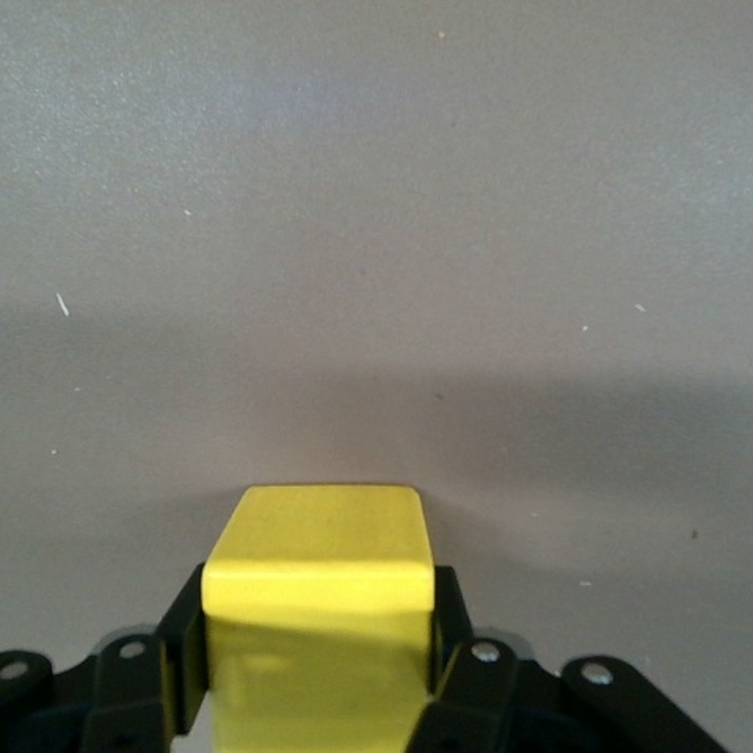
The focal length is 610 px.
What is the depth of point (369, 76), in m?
0.153
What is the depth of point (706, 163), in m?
0.156
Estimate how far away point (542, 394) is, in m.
0.167
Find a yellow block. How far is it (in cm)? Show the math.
Pixel: (319, 581)
Opposite edges: (207, 618), (429, 618)
Apparent size = 429 - 207 = 222 px
Physical size ~ 4.6 cm
Distance from the camera = focal length * physical size / apparent size = 610 * 4.6 / 222 = 12.6 cm
